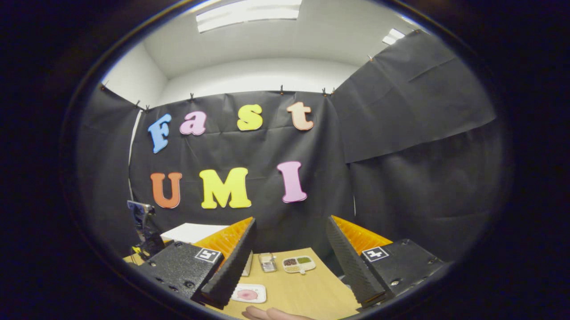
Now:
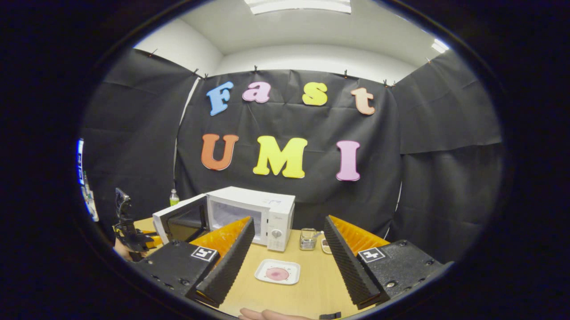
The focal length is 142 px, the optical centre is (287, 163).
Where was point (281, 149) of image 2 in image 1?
[223, 181]
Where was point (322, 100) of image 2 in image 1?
[257, 123]
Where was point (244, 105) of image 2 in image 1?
[182, 139]
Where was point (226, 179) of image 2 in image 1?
[180, 216]
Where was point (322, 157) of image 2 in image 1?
[265, 183]
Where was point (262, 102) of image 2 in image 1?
[199, 135]
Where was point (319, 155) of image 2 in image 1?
[261, 182]
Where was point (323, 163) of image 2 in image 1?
[266, 189]
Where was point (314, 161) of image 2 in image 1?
[257, 188]
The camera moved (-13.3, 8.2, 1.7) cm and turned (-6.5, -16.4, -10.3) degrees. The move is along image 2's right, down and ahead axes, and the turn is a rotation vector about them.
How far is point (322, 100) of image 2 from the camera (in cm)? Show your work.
In image 1: (257, 123)
Lens distortion: too large to triangulate
Depth ≈ 94.3 cm
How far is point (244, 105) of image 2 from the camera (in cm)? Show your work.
In image 1: (182, 139)
Lens distortion: too large to triangulate
Depth ≈ 98.5 cm
